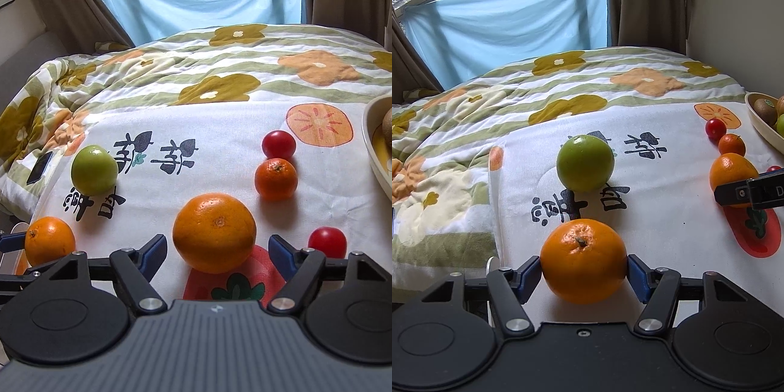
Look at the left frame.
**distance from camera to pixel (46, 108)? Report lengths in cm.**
75.5 centimeters

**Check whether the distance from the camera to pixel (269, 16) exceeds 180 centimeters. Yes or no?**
No

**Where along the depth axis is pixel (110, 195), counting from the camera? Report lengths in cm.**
24.0 centimeters

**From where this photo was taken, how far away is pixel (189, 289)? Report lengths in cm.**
16.6 centimeters

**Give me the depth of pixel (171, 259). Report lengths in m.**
0.183 meters

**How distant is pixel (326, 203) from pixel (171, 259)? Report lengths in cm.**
14.1 centimeters

